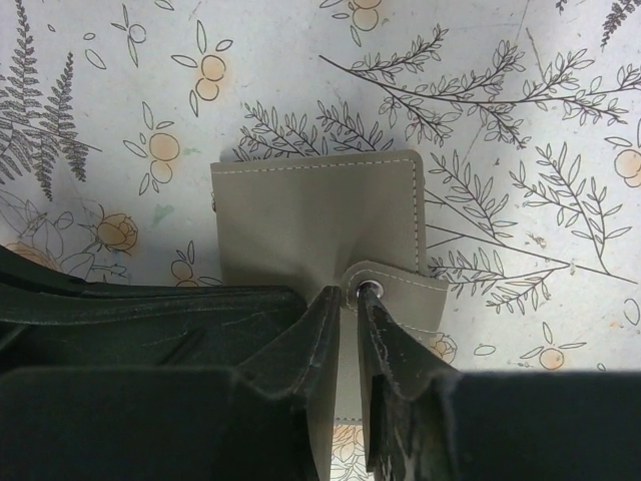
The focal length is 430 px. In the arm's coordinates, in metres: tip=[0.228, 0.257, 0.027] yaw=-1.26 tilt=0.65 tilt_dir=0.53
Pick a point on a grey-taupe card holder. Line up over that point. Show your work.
Grey-taupe card holder: at (321, 225)
Where the gripper would land: (350, 293)
Offset right in the picture ≈ -0.011 m
Offset up in the picture ≈ 0.024 m
Picture right, in the arm's axes = (cos(yaw), sin(yaw)) = (cos(-1.26), sin(-1.26)) = (0.306, -0.952)
Picture up, in the arm's axes = (-sin(yaw), cos(yaw)) = (0.952, 0.306)
Move = offset right × picture right + offset up × picture up = -0.011 × (0.306, -0.952) + 0.024 × (0.952, 0.306) = (0.019, 0.018) m
New position = tip + move = (0.228, 0.257) + (0.019, 0.018) = (0.247, 0.275) m
Length of the move = √(0.019² + 0.018²) = 0.026 m
Lined up before moving (within 0.02 m)? 0.026 ≥ 0.02, so no
